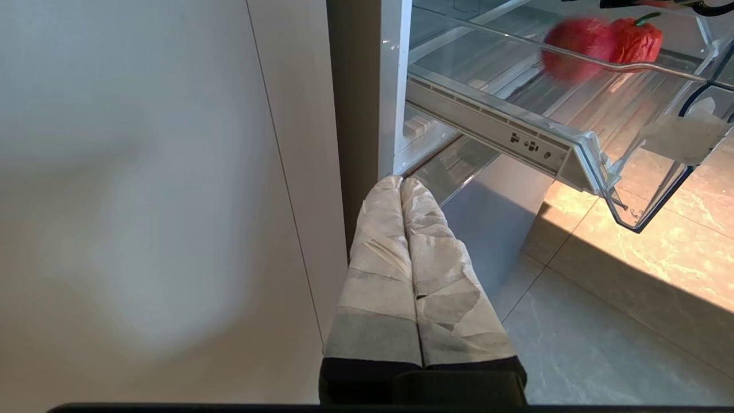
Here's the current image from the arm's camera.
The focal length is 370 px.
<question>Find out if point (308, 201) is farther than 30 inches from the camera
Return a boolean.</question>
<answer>False</answer>
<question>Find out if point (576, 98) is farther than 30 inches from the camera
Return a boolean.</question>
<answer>False</answer>
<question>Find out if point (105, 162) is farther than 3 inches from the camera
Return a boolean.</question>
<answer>True</answer>
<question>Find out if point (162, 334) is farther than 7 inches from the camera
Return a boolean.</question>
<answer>True</answer>
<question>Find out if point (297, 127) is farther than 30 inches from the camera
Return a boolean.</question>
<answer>False</answer>
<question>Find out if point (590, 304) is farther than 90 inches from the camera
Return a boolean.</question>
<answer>False</answer>
